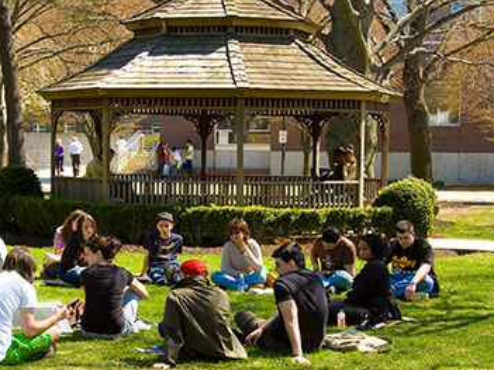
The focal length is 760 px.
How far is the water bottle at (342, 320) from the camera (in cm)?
852.3
